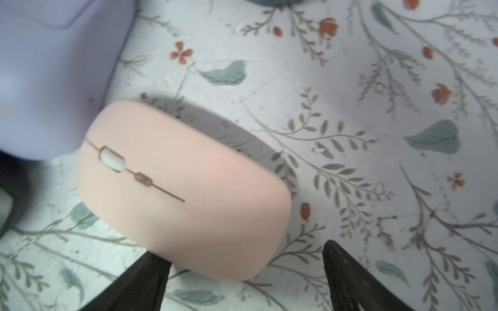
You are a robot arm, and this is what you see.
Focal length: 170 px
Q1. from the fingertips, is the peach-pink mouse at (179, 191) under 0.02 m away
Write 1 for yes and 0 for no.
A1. 0

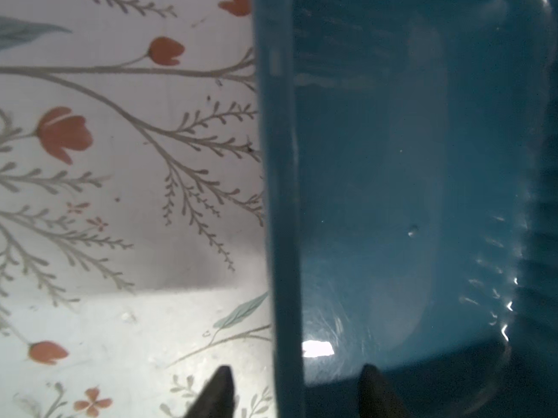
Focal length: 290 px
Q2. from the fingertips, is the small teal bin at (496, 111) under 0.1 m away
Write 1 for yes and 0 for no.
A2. 0

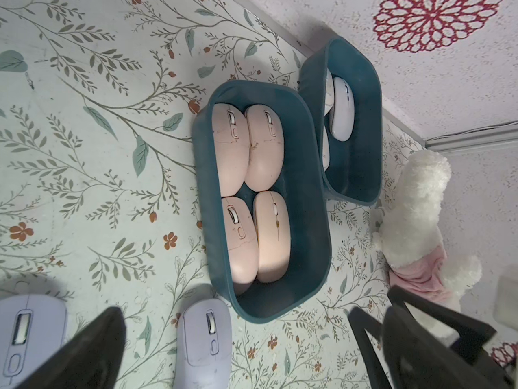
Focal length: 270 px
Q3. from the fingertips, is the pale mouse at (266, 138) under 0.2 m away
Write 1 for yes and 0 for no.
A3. 0

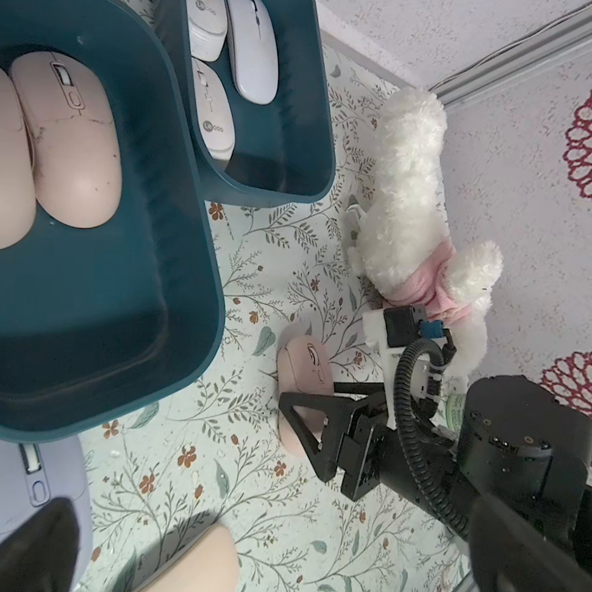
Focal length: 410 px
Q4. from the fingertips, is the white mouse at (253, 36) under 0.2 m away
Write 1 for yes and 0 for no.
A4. 0

